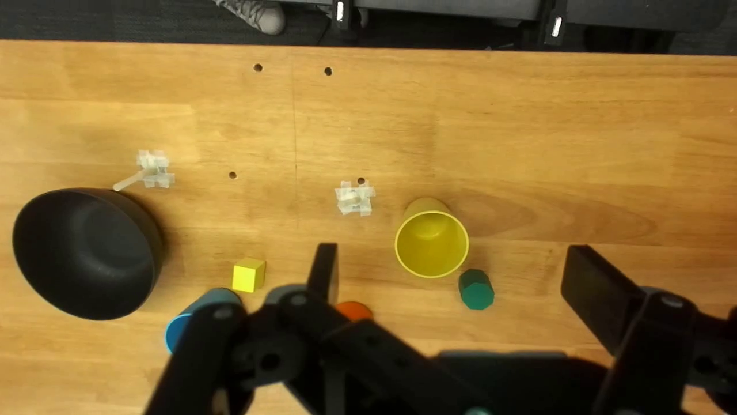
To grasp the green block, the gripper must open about 39 millimetres.
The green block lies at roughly 511 millimetres from the camera.
